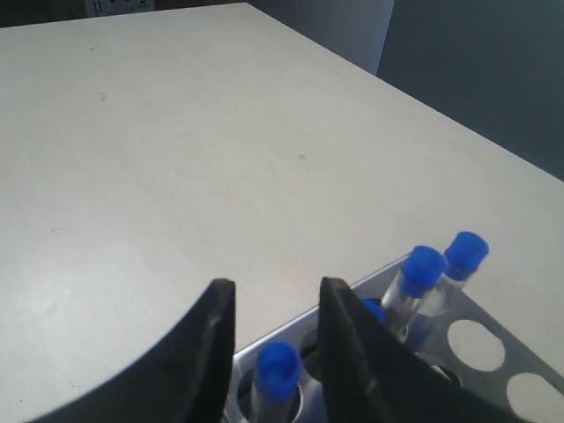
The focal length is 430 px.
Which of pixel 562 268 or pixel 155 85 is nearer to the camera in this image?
pixel 562 268

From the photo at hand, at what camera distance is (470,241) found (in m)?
0.155

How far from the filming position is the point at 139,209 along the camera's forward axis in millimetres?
321

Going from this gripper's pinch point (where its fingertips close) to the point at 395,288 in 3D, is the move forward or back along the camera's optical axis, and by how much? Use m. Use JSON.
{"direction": "forward", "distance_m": 0.041}

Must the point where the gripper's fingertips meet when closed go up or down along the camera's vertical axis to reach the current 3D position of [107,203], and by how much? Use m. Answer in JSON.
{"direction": "up", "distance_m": 0.024}

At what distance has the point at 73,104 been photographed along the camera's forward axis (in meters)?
0.423

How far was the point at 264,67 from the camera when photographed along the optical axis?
53.4 centimetres

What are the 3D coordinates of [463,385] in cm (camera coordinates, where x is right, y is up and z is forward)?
(6.4, -6.8, 15.4)

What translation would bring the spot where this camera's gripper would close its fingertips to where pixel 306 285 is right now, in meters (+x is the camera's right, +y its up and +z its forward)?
(0.017, -0.028, 0.162)

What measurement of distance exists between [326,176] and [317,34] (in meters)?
0.829

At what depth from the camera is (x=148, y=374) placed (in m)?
0.072

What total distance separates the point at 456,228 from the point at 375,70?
2.289 ft

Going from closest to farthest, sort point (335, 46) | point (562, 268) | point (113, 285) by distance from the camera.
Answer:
1. point (113, 285)
2. point (562, 268)
3. point (335, 46)

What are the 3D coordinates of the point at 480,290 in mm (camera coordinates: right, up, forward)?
(134, -66, 294)

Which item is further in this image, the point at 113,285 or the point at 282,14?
the point at 282,14

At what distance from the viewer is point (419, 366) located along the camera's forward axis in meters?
0.077

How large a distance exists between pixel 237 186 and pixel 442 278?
8.35 inches

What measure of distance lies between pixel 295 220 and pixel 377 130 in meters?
0.166

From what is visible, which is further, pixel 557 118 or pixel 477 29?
pixel 477 29

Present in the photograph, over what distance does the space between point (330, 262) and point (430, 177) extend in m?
0.146

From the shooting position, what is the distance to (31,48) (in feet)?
1.670

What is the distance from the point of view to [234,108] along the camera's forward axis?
449 millimetres

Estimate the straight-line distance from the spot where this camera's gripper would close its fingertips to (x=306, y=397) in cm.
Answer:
4.3

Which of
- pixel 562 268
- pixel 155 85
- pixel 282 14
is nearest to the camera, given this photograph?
pixel 562 268

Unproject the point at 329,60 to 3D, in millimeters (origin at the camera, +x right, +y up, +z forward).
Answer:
(63, 174, 571)

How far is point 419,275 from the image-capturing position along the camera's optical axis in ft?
0.484

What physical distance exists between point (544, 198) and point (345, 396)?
14.40 inches
